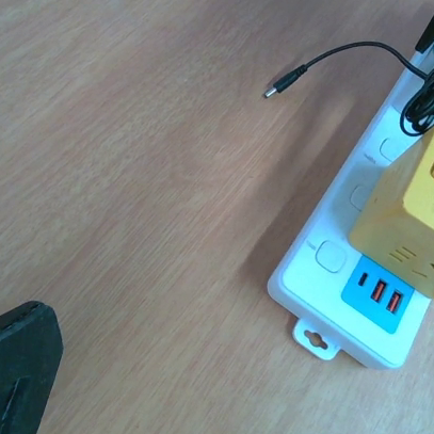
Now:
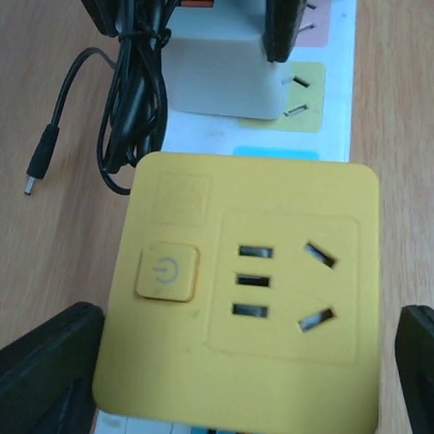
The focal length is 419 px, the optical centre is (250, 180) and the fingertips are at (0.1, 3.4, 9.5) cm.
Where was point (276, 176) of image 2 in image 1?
out of view
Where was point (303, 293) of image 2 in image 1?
out of view
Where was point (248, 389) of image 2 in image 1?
out of view
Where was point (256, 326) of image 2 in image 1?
out of view
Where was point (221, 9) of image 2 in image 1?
out of view
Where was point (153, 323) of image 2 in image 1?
out of view
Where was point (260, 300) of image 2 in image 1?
out of view
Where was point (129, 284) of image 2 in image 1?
[428, 167]
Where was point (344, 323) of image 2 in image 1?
out of view
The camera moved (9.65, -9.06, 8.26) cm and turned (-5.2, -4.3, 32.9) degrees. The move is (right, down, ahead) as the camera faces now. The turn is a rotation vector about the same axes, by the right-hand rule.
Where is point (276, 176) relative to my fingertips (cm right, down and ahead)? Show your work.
In image 1: out of view, so can't triangulate
Estimated depth ≈ 9.8 cm
Right of the camera = (x − centre x) × depth ÷ focal length = (276 − 250) × 9.8 ÷ 419 = 0.6 cm
Down from the camera = (y − centre y) × depth ÷ focal length = (176 − 180) × 9.8 ÷ 419 = -0.1 cm
From the fingertips = (right, down, depth) − fingertips = (0.6, -0.1, 9.8) − (0.1, 3.4, 9.5) = (0.5, -3.5, 0.3) cm
Between the fingers? no
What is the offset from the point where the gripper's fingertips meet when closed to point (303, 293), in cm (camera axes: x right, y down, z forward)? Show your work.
In image 1: out of view, so can't triangulate
Estimated depth ≈ 8.8 cm
Right of the camera = (x − centre x) × depth ÷ focal length = (303 − 250) × 8.8 ÷ 419 = 1.1 cm
Down from the camera = (y − centre y) × depth ÷ focal length = (293 − 180) × 8.8 ÷ 419 = 2.4 cm
From the fingertips = (right, down, depth) − fingertips = (1.1, 2.4, 8.8) − (0.1, 3.4, 9.5) = (1.0, -1.0, -0.7) cm
Between the fingers? maybe
